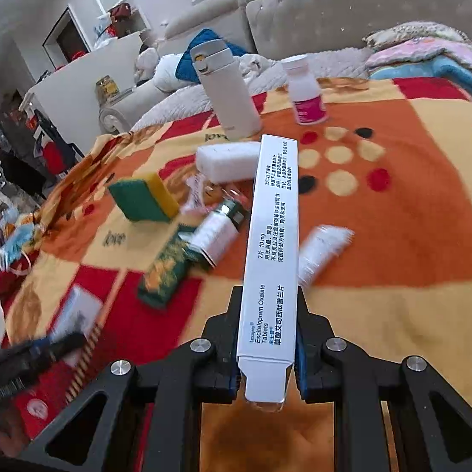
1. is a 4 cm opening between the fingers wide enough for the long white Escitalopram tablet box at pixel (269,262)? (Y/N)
Y
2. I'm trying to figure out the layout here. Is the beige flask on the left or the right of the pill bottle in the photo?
left
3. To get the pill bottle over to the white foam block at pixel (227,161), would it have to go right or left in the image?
left
